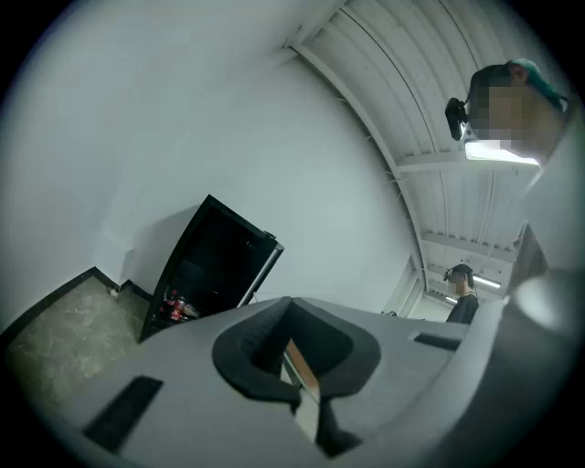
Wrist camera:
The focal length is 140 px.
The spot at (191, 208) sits 79.9 cm from the camera.
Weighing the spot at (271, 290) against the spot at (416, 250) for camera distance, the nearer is the spot at (271, 290).
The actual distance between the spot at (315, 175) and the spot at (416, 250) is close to 332.3 cm.
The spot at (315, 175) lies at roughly 118.5 cm from the camera.
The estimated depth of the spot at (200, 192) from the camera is 80.9 cm.
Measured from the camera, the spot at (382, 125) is 129.0 cm away.
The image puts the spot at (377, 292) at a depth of 209.8 cm.
